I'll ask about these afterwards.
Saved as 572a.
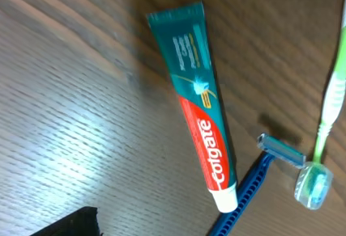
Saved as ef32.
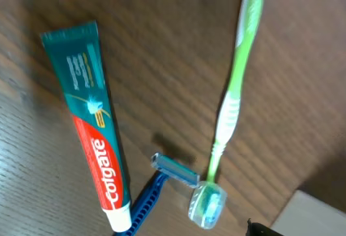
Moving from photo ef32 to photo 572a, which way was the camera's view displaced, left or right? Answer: left
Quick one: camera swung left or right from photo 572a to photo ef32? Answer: right
